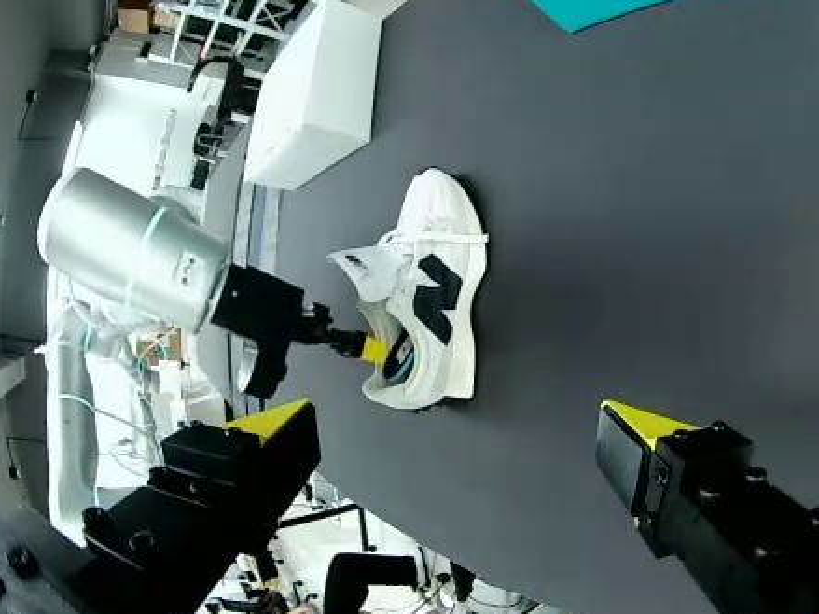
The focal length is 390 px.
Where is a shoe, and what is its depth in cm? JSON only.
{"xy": [416, 280], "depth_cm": 42.6}
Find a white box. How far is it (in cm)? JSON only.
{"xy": [312, 118], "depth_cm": 59.2}
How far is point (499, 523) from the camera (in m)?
0.408
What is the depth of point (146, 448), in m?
1.268
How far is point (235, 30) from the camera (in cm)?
372.7
